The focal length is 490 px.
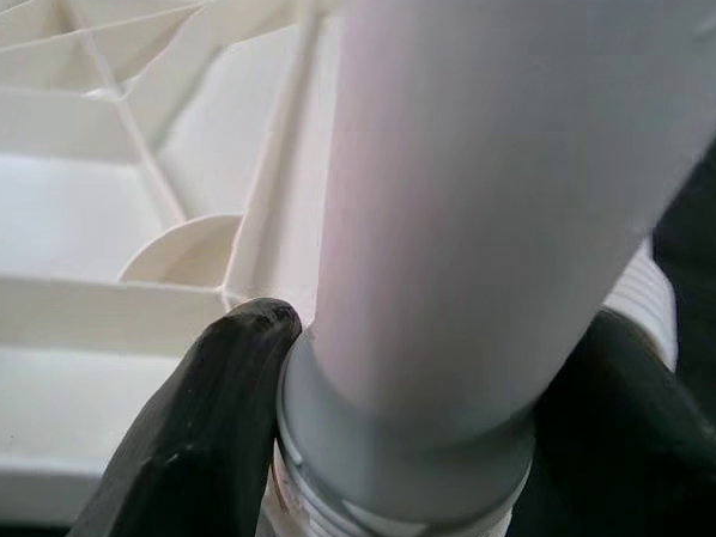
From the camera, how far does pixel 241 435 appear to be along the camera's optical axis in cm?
6.1

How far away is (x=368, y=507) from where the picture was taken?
0.065 metres

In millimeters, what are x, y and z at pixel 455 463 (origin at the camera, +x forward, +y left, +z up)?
(64, -13, -25)

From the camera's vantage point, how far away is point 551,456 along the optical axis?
0.230 feet

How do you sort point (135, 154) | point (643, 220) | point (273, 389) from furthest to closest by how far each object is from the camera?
point (135, 154), point (273, 389), point (643, 220)

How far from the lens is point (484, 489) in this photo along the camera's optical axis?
6.5cm

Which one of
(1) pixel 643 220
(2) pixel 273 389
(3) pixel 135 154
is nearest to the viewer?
(1) pixel 643 220

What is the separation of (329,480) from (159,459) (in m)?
0.023

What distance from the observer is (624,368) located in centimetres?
6.4

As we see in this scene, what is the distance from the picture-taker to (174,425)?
59 millimetres

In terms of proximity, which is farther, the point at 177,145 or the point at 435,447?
the point at 177,145

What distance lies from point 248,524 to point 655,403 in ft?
0.178

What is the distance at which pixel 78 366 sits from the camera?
0.119m

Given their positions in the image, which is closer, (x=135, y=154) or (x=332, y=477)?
(x=332, y=477)

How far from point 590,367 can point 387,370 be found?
0.030m

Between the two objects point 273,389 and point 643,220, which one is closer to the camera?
point 643,220

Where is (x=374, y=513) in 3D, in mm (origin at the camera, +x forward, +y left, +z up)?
(65, -2, -33)

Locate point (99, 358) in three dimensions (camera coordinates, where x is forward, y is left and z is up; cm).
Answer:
(12.0, 6.4, -2.2)

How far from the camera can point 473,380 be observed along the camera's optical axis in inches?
2.15

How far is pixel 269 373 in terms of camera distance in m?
0.071

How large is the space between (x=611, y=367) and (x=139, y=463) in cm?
6.1
